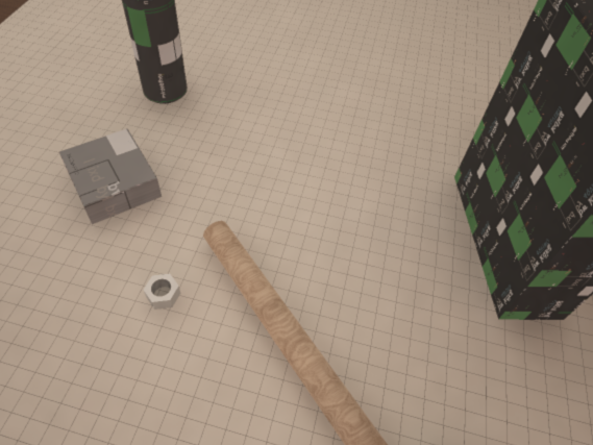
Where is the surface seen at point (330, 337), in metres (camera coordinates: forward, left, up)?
(0.402, -0.028, -0.095)

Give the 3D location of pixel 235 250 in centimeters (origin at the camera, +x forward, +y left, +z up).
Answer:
(41.7, 5.4, -2.5)

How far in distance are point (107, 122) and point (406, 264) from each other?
36.5 centimetres

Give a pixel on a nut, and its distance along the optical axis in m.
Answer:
(158, 283), 0.414 m

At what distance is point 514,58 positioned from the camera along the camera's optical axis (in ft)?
1.307

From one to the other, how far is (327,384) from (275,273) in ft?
0.385

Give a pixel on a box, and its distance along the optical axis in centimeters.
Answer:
(110, 175), 45.6 centimeters

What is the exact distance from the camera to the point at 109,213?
17.97 inches

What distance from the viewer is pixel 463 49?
2.207ft

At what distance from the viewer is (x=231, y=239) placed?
426 millimetres

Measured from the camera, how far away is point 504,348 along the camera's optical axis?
40.6cm

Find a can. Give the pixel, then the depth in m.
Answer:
[154, 35], 0.493 m

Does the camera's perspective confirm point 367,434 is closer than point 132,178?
Yes

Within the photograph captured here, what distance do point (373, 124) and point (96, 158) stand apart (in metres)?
0.309

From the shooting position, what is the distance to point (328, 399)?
34.8 centimetres

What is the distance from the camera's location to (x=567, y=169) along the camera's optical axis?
0.328m

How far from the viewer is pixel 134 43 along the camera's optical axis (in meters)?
0.506

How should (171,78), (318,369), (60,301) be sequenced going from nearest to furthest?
1. (318,369)
2. (60,301)
3. (171,78)

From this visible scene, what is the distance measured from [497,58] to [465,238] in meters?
0.325
